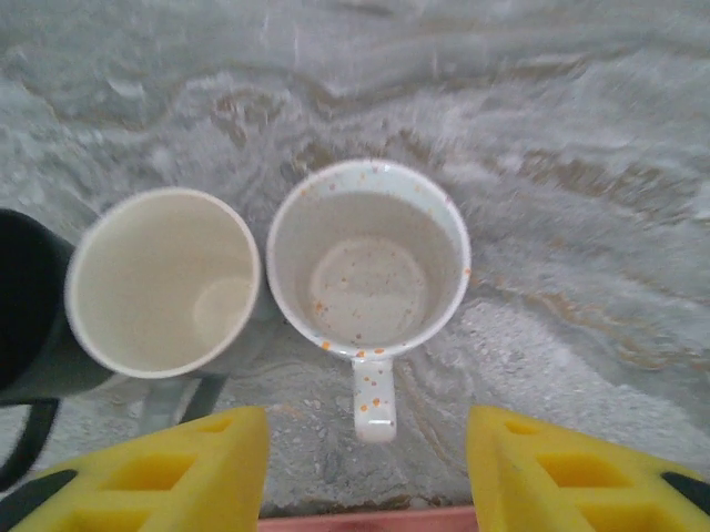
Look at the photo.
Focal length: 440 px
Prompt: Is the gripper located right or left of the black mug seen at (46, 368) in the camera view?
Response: right

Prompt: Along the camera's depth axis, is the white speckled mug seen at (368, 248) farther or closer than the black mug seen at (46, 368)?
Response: farther

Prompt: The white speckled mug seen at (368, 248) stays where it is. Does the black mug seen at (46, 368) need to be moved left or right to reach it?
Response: right

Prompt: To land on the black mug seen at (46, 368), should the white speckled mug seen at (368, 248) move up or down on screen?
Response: down

